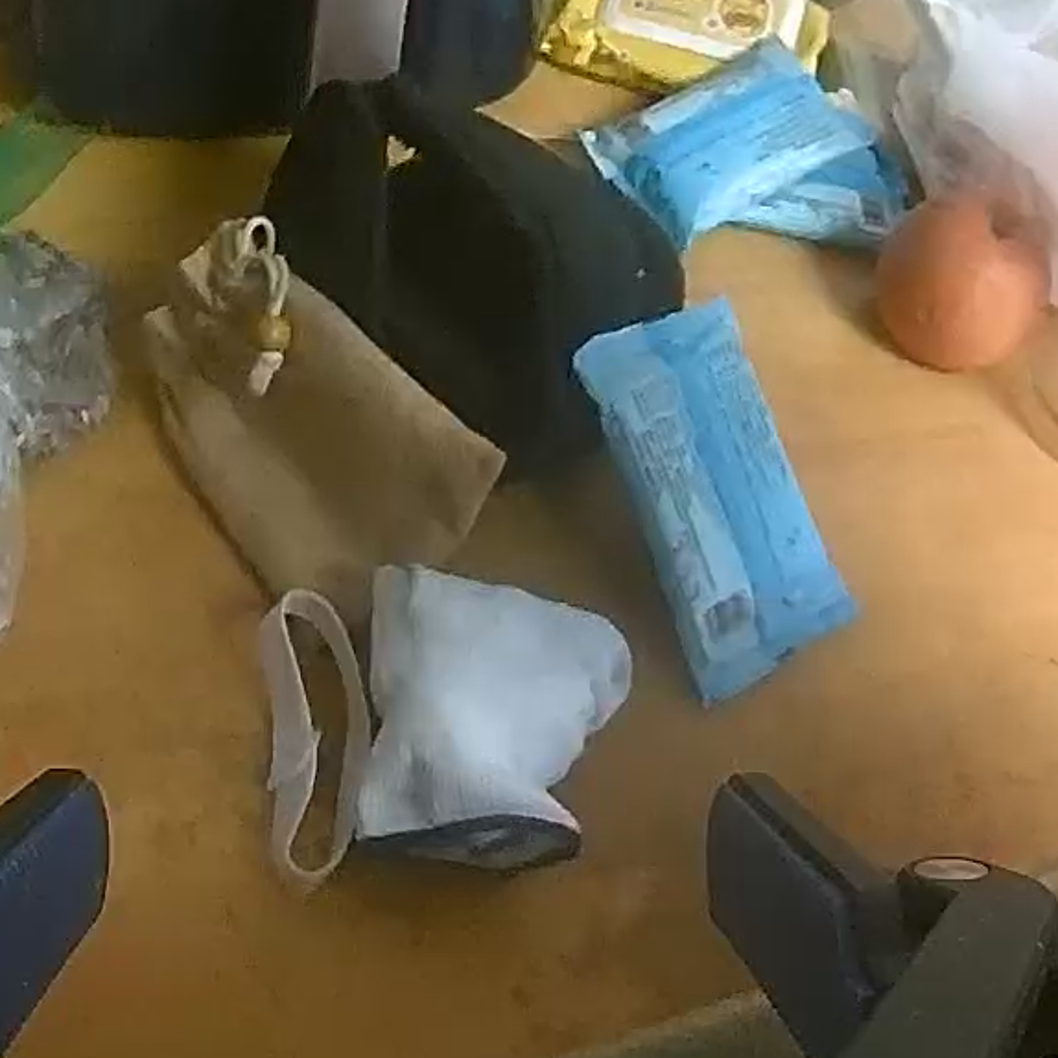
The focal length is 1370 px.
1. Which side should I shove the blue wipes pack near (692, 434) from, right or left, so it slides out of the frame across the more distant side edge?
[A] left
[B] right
B
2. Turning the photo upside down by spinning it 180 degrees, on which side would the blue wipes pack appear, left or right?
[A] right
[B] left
B
